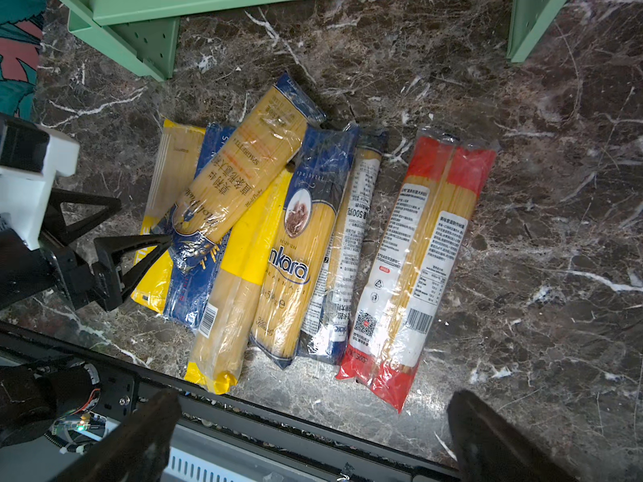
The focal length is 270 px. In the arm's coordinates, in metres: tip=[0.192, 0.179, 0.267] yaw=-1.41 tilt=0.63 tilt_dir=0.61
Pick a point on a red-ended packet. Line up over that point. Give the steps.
Red-ended packet: at (448, 171)
Spot straight below the gripper: (368, 314)
Error right in the picture ≈ 0.089 m
Error up in the picture ≈ 0.148 m
Picture right, in the arm's axes = (cos(yaw), sin(yaw)) = (cos(-1.41), sin(-1.41)) = (0.160, -0.987)
Picture up, in the arm's axes = (-sin(yaw), cos(yaw)) = (0.987, 0.160)
Move = error right × picture right + error up × picture up = 0.089 × (0.160, -0.987) + 0.148 × (0.987, 0.160) = (0.160, -0.064) m
Target = tip + move = (0.192, 0.179) + (0.160, -0.064) = (0.352, 0.115) m
Distance to move = √(0.160² + (-0.064)²) = 0.172 m
Lined up to begin with (within 0.02 m)? 0.172 ≥ 0.02, so no
